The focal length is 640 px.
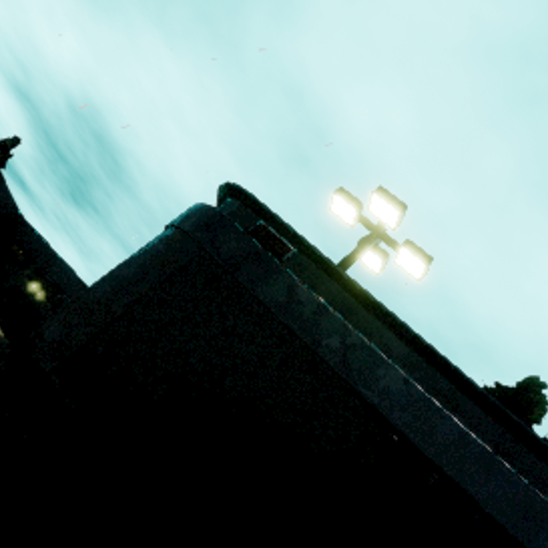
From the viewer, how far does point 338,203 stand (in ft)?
44.0

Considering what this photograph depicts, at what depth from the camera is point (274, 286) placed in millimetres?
1597

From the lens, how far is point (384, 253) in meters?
13.6

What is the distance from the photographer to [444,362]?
1521 mm

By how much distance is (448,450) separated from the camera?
1.42m

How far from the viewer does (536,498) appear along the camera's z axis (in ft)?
4.54

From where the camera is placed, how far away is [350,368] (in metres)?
1.50

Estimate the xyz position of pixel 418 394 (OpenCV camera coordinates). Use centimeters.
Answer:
(33, 26, 148)

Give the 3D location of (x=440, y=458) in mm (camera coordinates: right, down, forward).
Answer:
(358, 376, 1417)

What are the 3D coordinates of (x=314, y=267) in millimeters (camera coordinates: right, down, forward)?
(113, -26, 1679)

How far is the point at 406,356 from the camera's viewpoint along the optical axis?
5.16 feet

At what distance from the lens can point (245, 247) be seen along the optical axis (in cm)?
165
